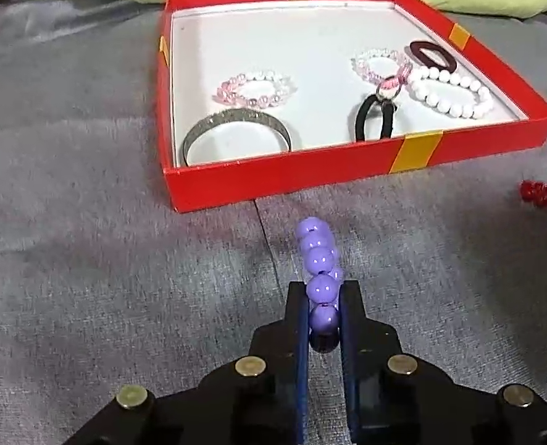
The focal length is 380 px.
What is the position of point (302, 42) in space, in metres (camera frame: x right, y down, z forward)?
(0.023, -0.157, 0.304)

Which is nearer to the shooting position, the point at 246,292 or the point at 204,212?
the point at 246,292

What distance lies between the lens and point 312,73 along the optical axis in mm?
269

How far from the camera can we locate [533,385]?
0.433ft

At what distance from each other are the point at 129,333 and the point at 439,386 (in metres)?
0.127

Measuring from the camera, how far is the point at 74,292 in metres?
0.160

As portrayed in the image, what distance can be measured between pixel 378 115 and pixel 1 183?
25.9cm

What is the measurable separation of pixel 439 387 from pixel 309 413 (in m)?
0.080

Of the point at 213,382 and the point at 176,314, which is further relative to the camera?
the point at 176,314

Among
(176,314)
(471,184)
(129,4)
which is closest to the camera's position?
(176,314)

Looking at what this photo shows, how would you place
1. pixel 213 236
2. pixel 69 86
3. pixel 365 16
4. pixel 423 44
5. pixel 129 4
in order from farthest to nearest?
pixel 129 4 → pixel 365 16 → pixel 423 44 → pixel 69 86 → pixel 213 236

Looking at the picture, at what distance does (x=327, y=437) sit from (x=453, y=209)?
137 mm

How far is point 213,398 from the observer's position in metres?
0.072

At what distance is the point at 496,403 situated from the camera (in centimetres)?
6.4

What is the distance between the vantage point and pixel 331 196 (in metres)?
0.199

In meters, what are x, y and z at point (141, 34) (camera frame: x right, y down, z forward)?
(-0.141, -0.188, 0.337)

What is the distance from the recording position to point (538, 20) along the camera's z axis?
444 mm

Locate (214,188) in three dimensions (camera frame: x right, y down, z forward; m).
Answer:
(-0.029, -0.017, 0.185)

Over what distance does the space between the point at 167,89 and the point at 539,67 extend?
403 mm

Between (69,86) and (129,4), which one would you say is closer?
(69,86)

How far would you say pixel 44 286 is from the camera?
161mm

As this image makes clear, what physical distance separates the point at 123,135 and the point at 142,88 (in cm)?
5.9

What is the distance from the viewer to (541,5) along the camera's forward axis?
40.4cm
